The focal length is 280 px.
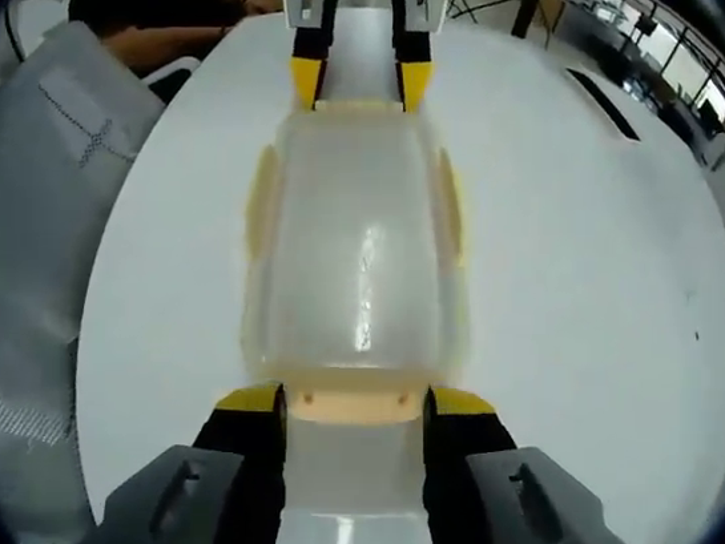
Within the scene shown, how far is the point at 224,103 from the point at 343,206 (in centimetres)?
16.3

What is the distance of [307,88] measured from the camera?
15.6 centimetres

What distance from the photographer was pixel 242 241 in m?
0.15

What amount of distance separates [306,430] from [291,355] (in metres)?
0.04

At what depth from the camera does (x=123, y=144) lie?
16.7cm

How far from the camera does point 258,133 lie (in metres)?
0.18

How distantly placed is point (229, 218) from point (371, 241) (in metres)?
0.09

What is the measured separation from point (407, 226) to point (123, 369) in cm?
19.0

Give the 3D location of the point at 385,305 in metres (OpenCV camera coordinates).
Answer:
(0.011, 0.016, 0.131)

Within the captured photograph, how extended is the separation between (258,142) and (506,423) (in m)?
0.23

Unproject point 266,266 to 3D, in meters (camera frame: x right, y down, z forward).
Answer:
(-0.049, -0.003, 0.139)

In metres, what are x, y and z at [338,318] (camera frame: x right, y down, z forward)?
(-0.011, 0.021, 0.128)

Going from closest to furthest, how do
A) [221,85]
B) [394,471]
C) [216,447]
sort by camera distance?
1. [216,447]
2. [394,471]
3. [221,85]

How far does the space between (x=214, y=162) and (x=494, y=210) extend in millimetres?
190

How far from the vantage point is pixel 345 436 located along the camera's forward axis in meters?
0.12

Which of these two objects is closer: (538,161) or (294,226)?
(294,226)

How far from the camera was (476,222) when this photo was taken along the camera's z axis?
158mm

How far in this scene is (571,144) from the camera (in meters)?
0.20

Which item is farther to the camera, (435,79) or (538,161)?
(435,79)

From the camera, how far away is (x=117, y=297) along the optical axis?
0.13 meters

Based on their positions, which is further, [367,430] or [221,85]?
[221,85]

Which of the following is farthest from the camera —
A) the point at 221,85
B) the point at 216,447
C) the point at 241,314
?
the point at 221,85

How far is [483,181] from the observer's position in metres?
0.17
